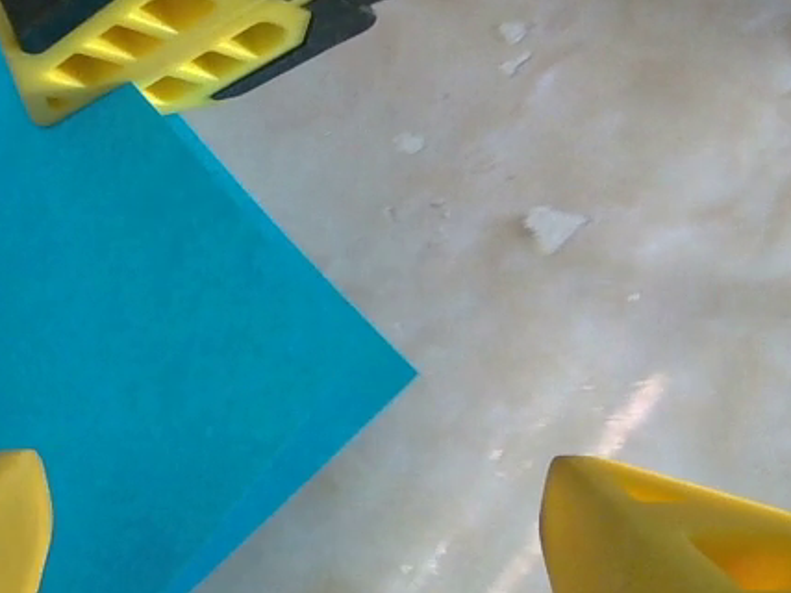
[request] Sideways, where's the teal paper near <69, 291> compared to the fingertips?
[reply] About 4.5 cm to the left.
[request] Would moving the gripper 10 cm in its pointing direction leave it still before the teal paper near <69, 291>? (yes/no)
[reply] No.
